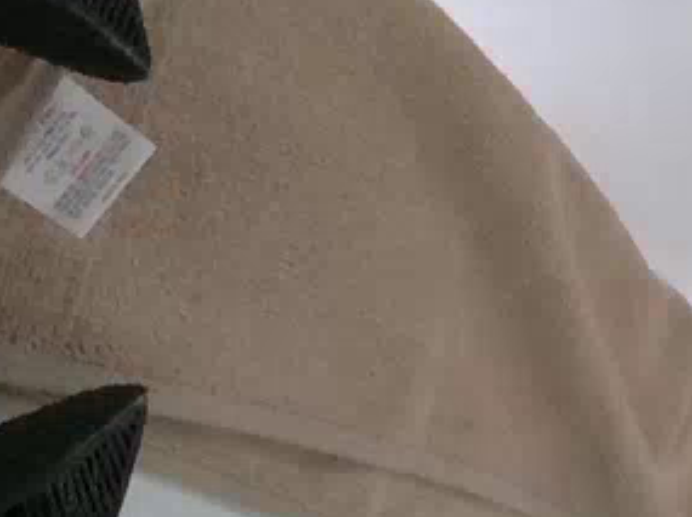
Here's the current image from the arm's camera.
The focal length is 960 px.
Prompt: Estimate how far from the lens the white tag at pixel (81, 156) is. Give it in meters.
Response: 0.233 meters.

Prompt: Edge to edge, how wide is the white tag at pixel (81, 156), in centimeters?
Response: 2.7 centimeters.

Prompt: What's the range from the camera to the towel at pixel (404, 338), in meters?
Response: 0.335 meters.

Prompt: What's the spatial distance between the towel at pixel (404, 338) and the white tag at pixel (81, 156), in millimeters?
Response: 136 millimeters.

